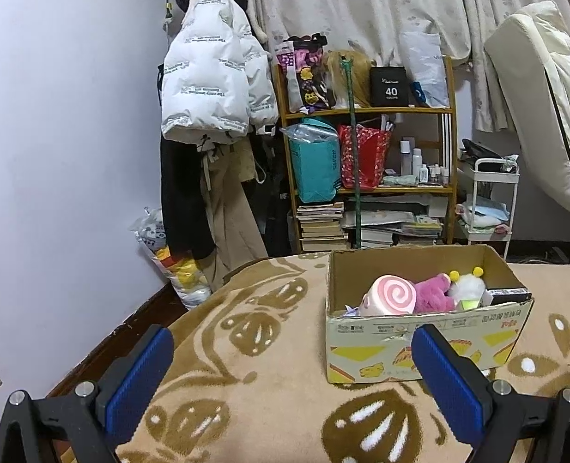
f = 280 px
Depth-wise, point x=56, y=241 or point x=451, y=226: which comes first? Should be point x=56, y=241.
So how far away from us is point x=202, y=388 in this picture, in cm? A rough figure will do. I'd say 33 centimetres.
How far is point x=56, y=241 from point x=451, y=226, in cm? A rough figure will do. They're about 154 centimetres apart.
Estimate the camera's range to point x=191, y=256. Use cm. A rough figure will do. The depth is 112 centimetres.
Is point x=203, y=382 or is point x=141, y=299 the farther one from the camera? Point x=141, y=299 is further.
